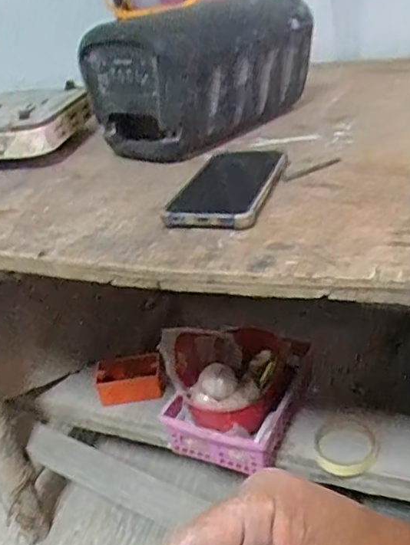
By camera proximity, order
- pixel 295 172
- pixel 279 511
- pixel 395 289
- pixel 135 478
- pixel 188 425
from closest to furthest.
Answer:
pixel 279 511 → pixel 395 289 → pixel 295 172 → pixel 188 425 → pixel 135 478

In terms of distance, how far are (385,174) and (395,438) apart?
409 mm

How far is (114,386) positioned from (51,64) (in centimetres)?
65.4

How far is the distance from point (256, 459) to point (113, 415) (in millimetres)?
266

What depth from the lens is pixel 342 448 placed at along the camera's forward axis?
2.468 feet

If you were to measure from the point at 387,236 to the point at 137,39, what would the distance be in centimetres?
32.5

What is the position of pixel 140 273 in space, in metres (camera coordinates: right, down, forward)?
(-0.049, 0.001, 0.417)

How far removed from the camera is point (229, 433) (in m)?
0.739

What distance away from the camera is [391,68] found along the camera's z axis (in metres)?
0.935

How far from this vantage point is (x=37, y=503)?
890mm

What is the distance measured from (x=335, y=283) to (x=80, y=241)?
0.218 meters

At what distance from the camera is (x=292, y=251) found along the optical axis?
15.83 inches

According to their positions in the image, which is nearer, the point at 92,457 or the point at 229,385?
the point at 229,385

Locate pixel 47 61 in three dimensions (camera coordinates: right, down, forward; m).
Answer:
(-0.311, -0.419, 1.101)

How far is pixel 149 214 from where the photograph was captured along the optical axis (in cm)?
49.7

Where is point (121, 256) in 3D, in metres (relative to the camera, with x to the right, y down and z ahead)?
(-0.065, -0.013, 0.433)

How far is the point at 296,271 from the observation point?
378mm

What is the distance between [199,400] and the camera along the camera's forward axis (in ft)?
2.457

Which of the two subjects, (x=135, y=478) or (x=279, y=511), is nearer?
(x=279, y=511)

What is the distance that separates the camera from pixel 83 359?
0.936 metres

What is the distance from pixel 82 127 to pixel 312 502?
0.605 m

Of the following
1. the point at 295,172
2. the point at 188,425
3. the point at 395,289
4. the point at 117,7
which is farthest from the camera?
the point at 117,7

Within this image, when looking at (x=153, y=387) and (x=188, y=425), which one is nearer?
(x=188, y=425)
